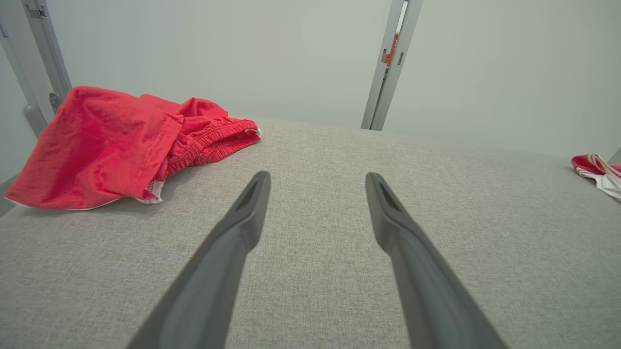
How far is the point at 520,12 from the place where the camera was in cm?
62.3

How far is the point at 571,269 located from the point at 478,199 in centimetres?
11.6

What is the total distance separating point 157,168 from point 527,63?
992mm

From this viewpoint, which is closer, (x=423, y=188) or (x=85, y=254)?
(x=85, y=254)

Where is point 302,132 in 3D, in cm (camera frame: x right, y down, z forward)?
(-1.5, -6.2, 43.2)

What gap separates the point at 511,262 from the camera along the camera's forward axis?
0.776ft

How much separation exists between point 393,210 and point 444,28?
780mm

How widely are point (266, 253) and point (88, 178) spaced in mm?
190

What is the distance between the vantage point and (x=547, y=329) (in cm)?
19.0

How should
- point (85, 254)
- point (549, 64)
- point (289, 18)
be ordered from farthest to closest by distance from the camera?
1. point (549, 64)
2. point (289, 18)
3. point (85, 254)

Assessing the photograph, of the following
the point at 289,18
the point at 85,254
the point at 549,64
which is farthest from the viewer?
the point at 549,64

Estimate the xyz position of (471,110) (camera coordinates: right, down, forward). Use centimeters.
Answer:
(53.8, -18.6, 77.8)

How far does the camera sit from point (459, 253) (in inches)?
9.41

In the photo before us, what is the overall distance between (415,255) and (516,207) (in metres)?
0.35

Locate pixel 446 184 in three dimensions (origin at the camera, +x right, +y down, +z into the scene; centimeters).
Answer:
(19.5, 2.7, 33.6)

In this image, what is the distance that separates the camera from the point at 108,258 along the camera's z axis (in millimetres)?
194

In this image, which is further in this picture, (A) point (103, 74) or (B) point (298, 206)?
(A) point (103, 74)

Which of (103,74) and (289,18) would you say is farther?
(103,74)

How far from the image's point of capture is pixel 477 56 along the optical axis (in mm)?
689

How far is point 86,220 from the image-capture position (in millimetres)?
221

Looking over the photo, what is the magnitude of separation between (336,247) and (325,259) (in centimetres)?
1.7

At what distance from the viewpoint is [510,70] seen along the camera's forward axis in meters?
0.70

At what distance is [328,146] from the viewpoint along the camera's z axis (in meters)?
0.39
